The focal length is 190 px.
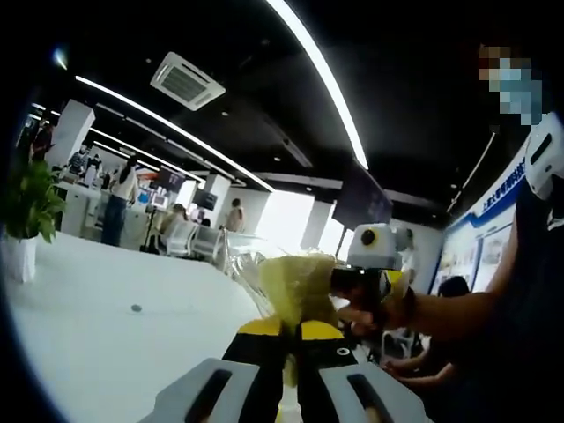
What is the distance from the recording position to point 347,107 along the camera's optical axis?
4.553ft

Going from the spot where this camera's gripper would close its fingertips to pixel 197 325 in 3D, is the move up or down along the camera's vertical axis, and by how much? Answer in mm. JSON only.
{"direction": "down", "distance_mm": 242}

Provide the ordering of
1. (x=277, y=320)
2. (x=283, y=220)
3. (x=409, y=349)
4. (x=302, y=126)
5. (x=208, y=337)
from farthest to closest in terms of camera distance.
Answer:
(x=283, y=220) → (x=302, y=126) → (x=409, y=349) → (x=208, y=337) → (x=277, y=320)

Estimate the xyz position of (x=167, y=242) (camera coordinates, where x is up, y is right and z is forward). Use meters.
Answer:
(-0.194, -1.675, 2.123)

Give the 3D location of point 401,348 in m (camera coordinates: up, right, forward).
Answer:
(-0.978, 0.895, 1.088)

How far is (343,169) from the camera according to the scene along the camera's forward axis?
11.898ft

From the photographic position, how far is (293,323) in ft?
0.319

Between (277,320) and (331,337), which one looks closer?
(331,337)

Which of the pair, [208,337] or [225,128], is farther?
[225,128]

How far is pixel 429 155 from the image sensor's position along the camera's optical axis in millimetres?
1941

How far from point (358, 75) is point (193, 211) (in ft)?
11.098

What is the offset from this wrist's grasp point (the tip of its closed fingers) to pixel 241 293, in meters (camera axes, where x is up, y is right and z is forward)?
(-0.278, -0.247, 0.751)

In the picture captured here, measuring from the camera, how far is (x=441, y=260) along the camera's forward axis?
2.680 metres

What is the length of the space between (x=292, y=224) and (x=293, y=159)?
181.8cm

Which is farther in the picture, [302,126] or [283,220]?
[283,220]

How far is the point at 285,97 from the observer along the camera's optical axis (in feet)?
6.532

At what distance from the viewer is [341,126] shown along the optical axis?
2.299 m

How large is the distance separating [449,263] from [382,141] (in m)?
2.203

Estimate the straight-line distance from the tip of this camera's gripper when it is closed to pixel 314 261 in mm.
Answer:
35

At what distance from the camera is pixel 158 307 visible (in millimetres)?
424

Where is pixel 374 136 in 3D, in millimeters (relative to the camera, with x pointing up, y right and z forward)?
(1253, 1120, 2132)

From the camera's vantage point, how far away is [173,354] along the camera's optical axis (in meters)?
0.285

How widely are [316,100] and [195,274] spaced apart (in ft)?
7.526

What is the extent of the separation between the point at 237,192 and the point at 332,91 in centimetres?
528.9

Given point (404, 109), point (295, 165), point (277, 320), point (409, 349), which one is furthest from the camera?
point (295, 165)

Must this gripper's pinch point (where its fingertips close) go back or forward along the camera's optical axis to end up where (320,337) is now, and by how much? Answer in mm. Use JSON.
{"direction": "back", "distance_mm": 44}

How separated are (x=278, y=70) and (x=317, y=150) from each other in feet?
5.655
